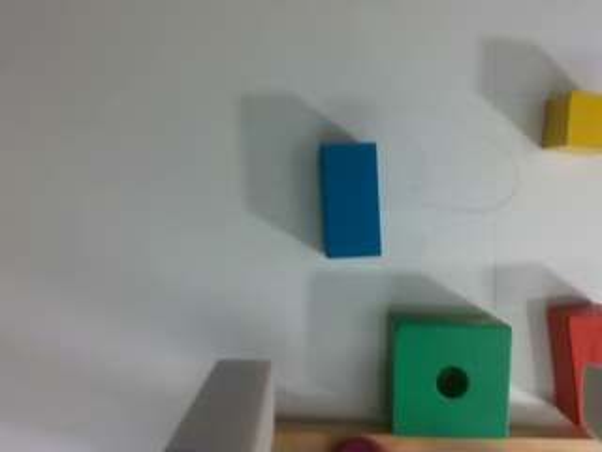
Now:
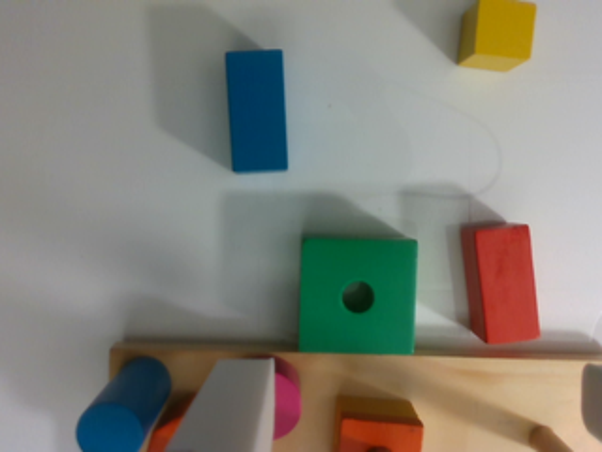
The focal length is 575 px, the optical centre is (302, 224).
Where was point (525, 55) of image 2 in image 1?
out of view
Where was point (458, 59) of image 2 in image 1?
[543, 143]
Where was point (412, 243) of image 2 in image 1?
[507, 330]
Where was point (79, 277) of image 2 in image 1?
[173, 356]
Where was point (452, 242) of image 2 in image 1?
[538, 321]
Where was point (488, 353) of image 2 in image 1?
[577, 433]
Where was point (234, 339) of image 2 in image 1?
[322, 417]
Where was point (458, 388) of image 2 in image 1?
out of view
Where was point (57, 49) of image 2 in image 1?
[154, 137]
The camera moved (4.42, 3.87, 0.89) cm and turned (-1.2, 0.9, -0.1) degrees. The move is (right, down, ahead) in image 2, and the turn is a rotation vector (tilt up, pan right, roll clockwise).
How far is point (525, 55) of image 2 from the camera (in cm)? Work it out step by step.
In image 1: out of view, so can't triangulate
Depth by eye ~ 29.3 cm
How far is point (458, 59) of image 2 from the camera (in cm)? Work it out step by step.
In image 1: (543, 143)
Lens distortion: small
Corrected for the turn = (543, 143) rotated by (1.2, -0.9, 0.1) degrees = (533, 132)
Shift in x = 533 - 458 = 75 px
Pixels from centre = 533 - 302 = 231 px
Depth = (focal length * move right - pixels from centre * move ahead) / shift = (575 * 4.42 - 231 * 0.89) / 75 = (2541.5 - 205.59) / 75 = 2335.91 / 75 = 31.1 cm
